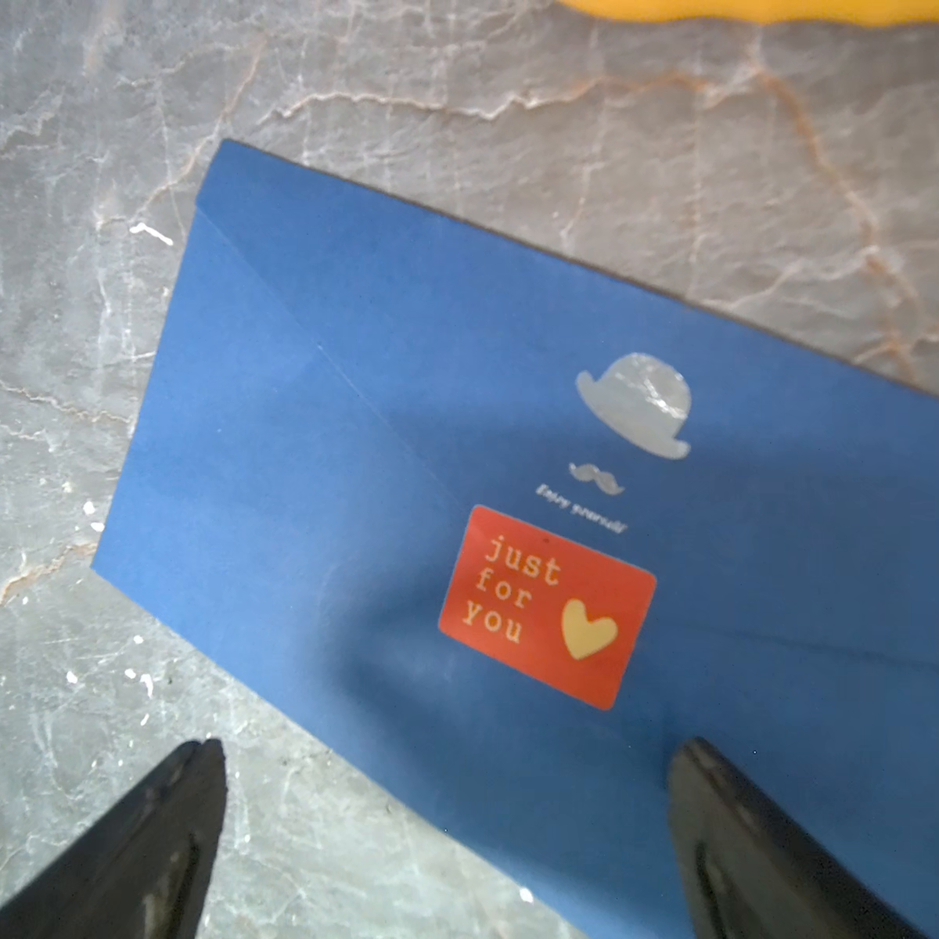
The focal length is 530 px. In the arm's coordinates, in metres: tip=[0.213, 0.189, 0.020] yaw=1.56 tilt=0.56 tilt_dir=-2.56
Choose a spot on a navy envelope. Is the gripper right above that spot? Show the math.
Navy envelope: at (926, 631)
Going straight down, the gripper lands at: (471, 729)
Offset right in the image ≈ 0.077 m
Offset up in the image ≈ 0.026 m
Image right, in the arm's axes = (cos(yaw), sin(yaw)) = (cos(1.56), sin(1.56)) = (0.011, 1.000)
Image up, in the arm's axes = (-sin(yaw), cos(yaw)) = (-1.000, 0.011)
Move = offset right × image right + offset up × image up = 0.077 × (0.011, 1.000) + 0.026 × (-1.000, 0.011) = (-0.025, 0.077) m
Goal = tip + move = (0.213, 0.189) + (-0.025, 0.077) = (0.188, 0.266) m
Length of the move = √((-0.025)² + 0.077²) = 0.081 m
Lined up (within 0.02 m)? 0.081 ≥ 0.02, so no
